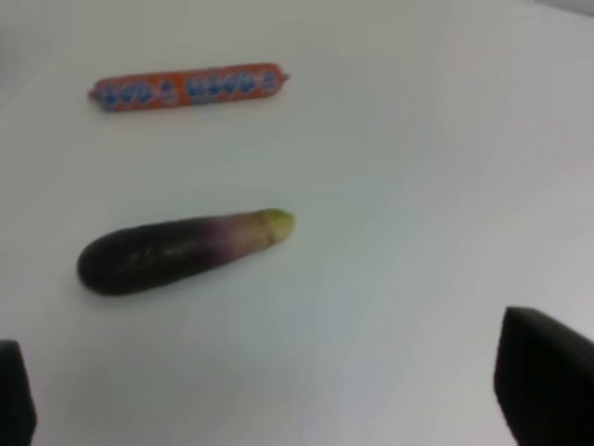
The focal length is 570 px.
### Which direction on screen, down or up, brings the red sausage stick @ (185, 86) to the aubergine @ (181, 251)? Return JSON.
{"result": "down"}

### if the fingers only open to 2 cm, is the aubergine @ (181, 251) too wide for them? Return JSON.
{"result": true}

